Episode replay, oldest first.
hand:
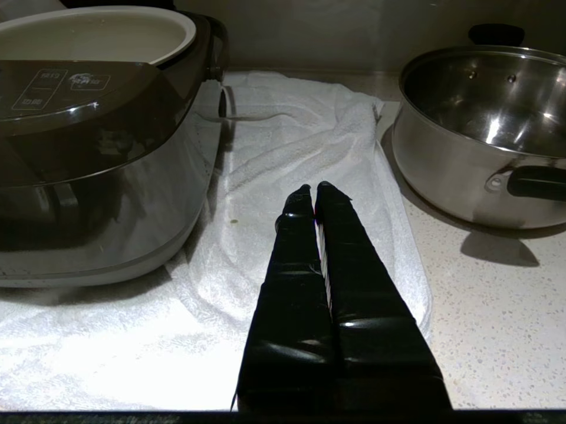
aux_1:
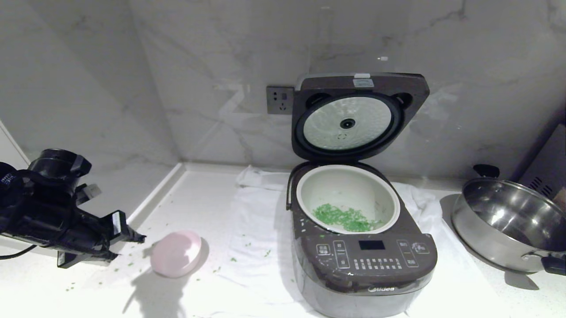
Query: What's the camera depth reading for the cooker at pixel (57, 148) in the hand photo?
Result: About 229 mm
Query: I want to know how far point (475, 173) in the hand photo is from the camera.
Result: About 353 mm
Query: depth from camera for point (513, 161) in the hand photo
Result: About 329 mm
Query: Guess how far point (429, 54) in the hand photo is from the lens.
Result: About 457 mm
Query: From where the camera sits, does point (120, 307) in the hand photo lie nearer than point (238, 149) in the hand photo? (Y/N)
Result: Y
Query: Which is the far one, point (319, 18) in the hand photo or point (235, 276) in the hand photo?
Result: Point (319, 18) in the hand photo
